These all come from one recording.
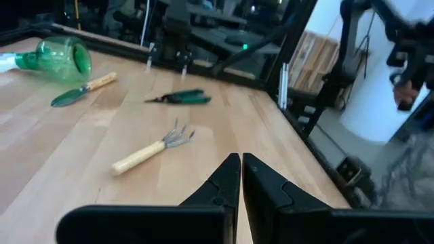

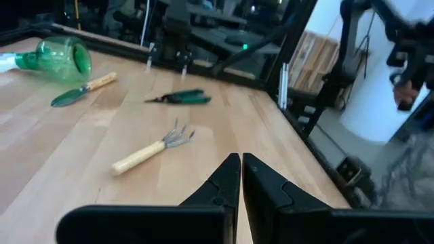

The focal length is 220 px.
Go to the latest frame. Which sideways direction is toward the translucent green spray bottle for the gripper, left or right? Left.
